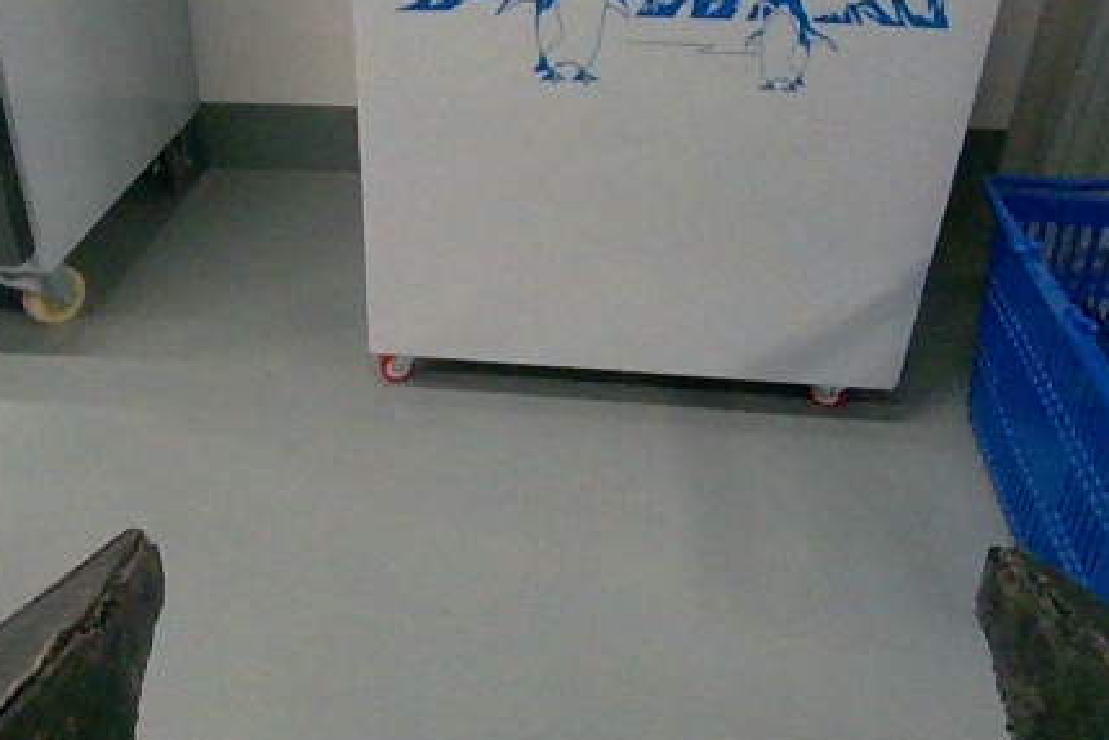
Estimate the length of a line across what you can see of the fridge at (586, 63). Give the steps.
Physical size ≈ 49.5 cm
Edges: (359, 63), (981, 63)
Size in pixels = 981 - 359 = 622 px
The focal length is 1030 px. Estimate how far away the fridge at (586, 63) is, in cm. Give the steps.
Depth = focal length · physical size / size in pixels = 1030 · 49.5 / 622 = 82.0 cm
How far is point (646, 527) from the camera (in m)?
0.852
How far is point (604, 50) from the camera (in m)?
0.824
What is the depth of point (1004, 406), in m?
0.822
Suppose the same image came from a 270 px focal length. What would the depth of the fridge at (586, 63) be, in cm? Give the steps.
Depth = focal length · physical size / size in pixels = 270 · 49.5 / 622 = 21.5 cm
